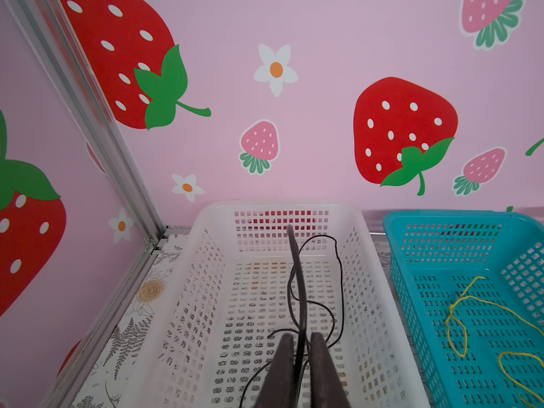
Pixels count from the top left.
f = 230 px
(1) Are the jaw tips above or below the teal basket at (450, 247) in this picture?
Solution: Below.
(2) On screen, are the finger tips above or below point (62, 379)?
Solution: Above.
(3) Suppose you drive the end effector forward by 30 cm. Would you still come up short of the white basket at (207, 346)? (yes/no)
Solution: No.
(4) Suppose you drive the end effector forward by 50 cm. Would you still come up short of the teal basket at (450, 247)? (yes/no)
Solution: No.
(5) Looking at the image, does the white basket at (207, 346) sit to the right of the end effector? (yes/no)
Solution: No.
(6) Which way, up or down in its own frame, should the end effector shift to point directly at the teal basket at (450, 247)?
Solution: Down.
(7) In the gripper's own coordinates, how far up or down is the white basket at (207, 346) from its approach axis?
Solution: 20.1 cm down.
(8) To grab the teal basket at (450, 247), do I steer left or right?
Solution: Right.
